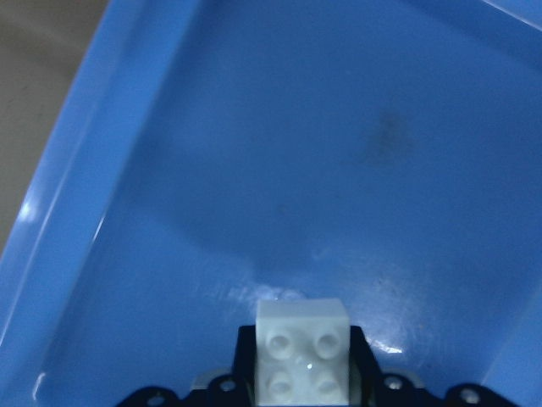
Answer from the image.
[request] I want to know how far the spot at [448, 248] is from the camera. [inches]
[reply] 7.9 in.
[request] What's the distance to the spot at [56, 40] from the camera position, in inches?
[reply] 7.7 in.
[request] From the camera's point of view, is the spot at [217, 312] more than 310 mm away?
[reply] No.
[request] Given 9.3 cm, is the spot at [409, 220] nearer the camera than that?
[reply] No.
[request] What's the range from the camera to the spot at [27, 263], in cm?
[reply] 17.7 cm.
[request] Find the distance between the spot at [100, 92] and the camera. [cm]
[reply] 16.8 cm.
